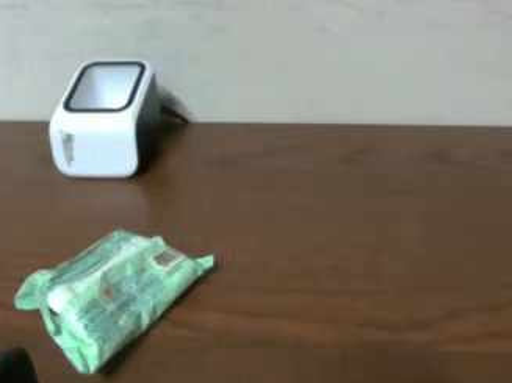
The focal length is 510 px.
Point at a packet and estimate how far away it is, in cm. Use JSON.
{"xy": [102, 297], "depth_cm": 30.5}
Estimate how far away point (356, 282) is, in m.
0.363
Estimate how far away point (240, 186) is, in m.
0.485
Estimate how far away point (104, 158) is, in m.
0.494
